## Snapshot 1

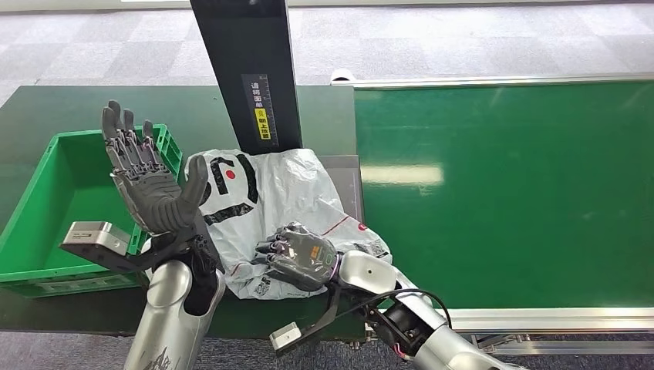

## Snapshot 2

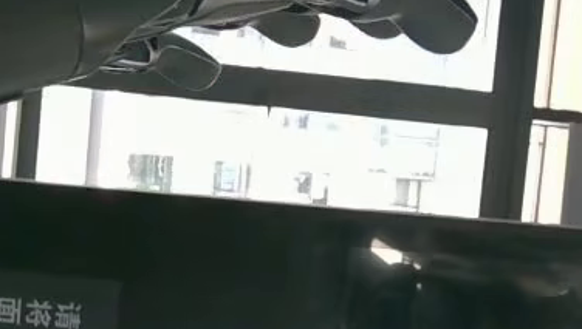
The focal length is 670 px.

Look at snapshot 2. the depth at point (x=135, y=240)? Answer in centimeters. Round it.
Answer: 36
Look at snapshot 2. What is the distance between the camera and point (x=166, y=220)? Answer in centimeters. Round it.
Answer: 36
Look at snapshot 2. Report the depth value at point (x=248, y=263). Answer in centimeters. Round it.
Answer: 36
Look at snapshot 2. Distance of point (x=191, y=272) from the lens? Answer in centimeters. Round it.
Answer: 36
